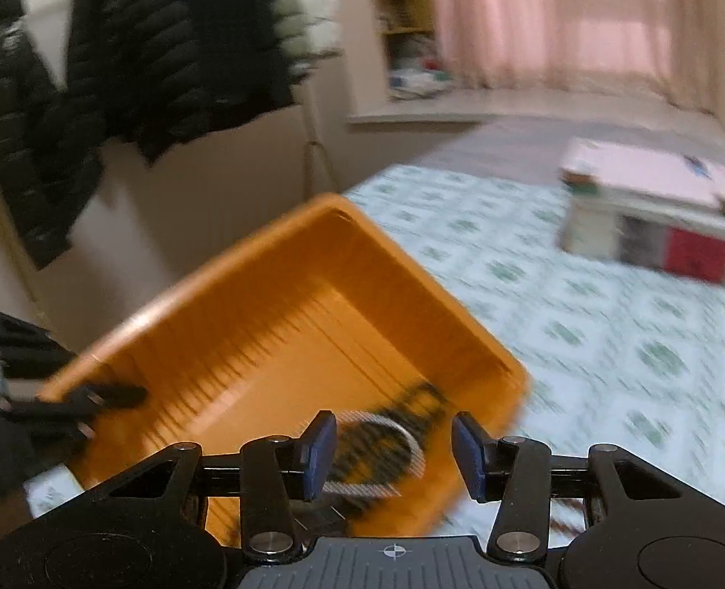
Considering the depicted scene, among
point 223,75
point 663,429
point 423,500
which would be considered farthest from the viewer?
point 223,75

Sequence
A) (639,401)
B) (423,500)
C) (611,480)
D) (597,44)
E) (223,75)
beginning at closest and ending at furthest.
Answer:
(611,480) < (423,500) < (639,401) < (223,75) < (597,44)

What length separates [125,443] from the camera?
237 millimetres

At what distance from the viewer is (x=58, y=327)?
3.652 feet

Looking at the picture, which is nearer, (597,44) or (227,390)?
(227,390)

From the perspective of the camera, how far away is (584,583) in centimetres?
4.0

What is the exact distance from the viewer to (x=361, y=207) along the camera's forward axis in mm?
690

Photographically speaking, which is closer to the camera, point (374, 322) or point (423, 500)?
point (423, 500)

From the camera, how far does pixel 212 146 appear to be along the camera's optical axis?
1379 millimetres

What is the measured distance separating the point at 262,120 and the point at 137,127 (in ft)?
2.104

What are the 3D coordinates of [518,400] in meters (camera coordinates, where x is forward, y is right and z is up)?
(0.276, 0.110, -0.074)

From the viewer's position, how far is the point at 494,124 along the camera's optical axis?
1.084 metres

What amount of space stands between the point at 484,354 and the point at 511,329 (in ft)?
0.350

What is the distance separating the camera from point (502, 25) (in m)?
1.678

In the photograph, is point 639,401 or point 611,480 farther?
point 639,401

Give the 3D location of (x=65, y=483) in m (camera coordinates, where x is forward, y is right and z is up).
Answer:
(0.306, -0.299, -0.179)

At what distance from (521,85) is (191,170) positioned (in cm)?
157.2

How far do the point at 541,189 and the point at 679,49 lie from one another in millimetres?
1486

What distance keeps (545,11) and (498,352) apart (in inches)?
79.39

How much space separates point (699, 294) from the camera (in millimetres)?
364

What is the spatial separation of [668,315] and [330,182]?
1647 millimetres

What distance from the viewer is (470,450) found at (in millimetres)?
94

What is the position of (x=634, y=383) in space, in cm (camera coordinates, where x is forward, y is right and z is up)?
(29.5, 22.8, -7.3)
